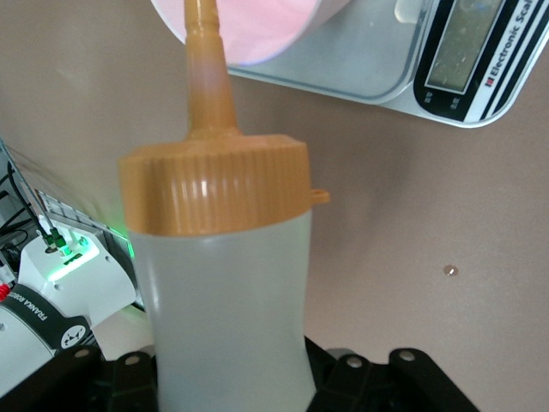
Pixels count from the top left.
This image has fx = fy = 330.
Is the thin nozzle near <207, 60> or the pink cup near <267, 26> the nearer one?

The thin nozzle

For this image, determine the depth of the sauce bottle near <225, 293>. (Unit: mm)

Around 92 millimeters

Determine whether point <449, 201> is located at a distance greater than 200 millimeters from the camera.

Yes

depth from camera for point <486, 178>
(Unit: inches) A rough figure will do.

Around 9 inches

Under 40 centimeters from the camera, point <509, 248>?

Yes

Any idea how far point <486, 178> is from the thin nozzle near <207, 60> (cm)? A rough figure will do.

Around 20 centimeters

